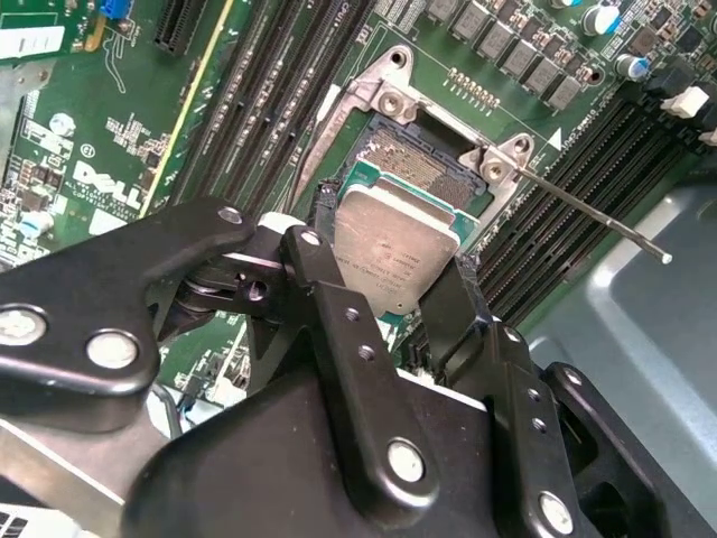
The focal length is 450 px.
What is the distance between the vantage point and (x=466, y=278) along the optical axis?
0.467 feet

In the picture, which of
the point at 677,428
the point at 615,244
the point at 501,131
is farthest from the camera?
the point at 615,244

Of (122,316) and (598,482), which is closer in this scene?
(122,316)

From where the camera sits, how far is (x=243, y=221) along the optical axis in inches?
4.30

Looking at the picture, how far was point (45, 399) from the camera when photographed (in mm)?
55

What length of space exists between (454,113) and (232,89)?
7.9 cm

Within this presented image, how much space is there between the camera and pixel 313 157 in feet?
0.55

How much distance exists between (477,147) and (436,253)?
0.149 feet

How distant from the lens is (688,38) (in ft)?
0.48

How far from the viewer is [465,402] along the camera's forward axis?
0.09 meters

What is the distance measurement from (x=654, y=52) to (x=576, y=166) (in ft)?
0.14

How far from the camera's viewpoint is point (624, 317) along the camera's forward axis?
17.1 cm

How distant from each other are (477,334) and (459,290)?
0.064ft

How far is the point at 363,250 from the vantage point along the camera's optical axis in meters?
0.15

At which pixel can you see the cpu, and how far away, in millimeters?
(392, 252), 148 millimeters

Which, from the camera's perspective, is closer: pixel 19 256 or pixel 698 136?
pixel 698 136

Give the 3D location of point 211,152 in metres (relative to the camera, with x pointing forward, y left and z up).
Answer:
(0.163, 0.054, 0.041)

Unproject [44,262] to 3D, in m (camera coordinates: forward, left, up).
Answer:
(0.068, 0.048, 0.000)
